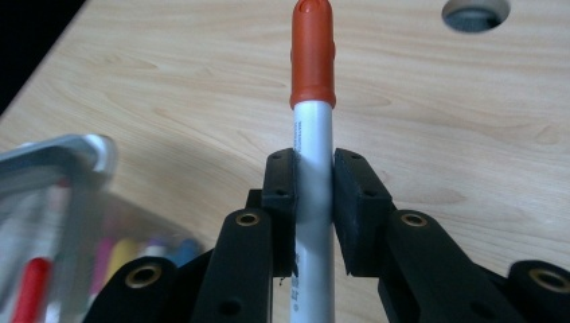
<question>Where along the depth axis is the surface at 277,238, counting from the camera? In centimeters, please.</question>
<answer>7.9 cm</answer>
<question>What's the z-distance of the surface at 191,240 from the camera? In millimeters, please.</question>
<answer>247 mm</answer>
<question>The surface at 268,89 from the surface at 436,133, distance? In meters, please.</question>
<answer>0.154 m</answer>
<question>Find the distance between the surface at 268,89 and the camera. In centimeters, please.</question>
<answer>28.6 cm</answer>
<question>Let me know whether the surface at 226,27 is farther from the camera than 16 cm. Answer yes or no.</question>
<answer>yes</answer>
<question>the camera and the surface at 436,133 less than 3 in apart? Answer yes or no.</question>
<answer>no</answer>
